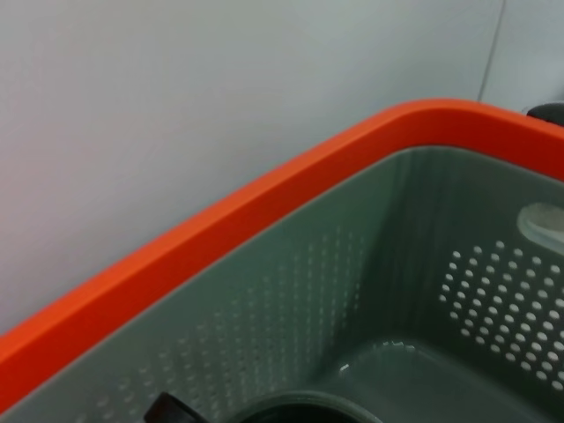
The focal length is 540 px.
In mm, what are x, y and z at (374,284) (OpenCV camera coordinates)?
(63, 44, 344)

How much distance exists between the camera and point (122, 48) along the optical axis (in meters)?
0.20

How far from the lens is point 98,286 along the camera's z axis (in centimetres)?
19.0

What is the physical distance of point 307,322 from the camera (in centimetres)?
31.3

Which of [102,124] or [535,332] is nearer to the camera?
[102,124]

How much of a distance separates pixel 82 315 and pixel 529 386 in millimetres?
284

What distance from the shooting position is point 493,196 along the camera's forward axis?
284mm

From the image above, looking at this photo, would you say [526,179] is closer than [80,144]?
No

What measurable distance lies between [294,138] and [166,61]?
0.10m

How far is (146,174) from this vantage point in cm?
24.0

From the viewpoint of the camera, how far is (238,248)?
23.2 cm

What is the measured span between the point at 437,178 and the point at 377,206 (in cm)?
3.5

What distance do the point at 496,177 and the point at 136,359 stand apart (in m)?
0.20

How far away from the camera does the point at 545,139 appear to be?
254 millimetres

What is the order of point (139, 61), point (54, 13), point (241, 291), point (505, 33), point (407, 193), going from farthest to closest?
point (505, 33) > point (407, 193) > point (241, 291) > point (139, 61) > point (54, 13)

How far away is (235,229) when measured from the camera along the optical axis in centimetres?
22.4

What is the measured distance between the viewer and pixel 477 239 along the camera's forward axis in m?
0.30

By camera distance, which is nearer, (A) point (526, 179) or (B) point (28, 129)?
(B) point (28, 129)

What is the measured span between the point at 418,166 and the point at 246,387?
6.04 inches

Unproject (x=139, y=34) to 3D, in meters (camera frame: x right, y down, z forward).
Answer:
(-0.051, -0.068, 0.204)

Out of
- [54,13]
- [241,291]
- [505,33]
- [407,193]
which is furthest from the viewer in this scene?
[505,33]

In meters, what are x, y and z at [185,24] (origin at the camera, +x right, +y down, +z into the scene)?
(-0.036, -0.076, 0.215)

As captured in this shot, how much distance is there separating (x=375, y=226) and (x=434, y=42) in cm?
13.6
